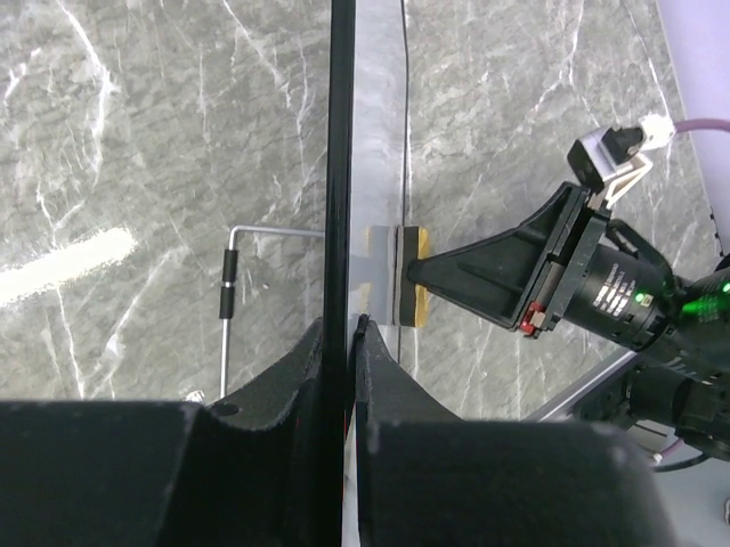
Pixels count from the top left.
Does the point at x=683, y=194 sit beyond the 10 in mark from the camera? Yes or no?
yes
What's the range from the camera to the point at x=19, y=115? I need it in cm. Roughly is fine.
approx. 30 cm
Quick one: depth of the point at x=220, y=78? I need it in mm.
approx. 355 mm
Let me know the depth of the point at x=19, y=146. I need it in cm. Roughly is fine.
approx. 31 cm
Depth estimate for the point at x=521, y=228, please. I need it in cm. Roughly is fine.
approx. 29 cm
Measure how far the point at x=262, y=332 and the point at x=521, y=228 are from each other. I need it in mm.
approx. 220 mm
